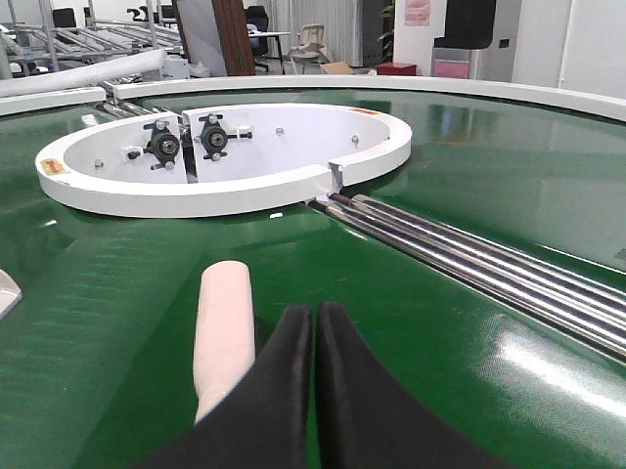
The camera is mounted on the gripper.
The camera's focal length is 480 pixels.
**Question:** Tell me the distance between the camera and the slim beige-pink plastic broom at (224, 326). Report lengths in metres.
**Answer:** I'd estimate 0.32 m.

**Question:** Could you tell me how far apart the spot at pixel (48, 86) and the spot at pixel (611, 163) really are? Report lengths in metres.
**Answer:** It comes to 1.82 m.

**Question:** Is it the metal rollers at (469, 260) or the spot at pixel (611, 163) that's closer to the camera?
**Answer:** Looks like the metal rollers at (469, 260).

